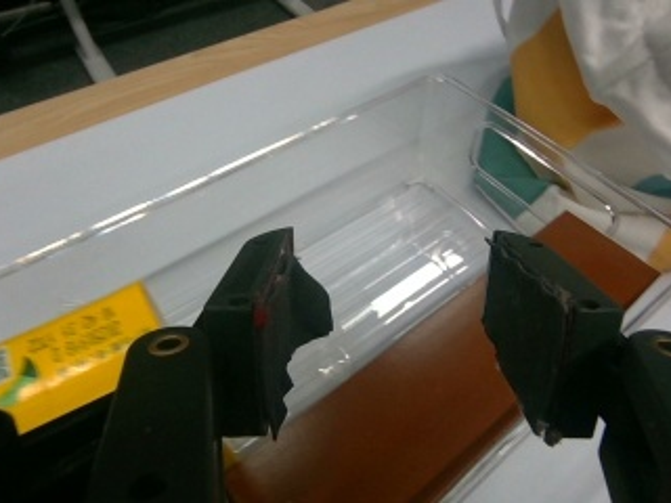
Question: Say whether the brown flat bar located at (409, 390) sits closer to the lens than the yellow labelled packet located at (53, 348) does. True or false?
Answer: False

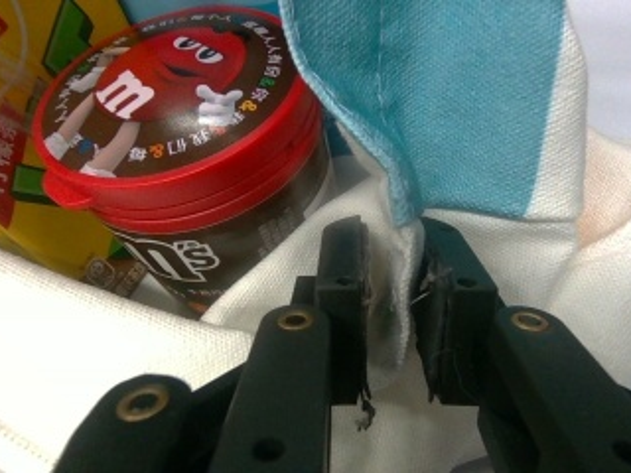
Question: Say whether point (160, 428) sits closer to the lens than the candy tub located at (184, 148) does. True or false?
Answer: True

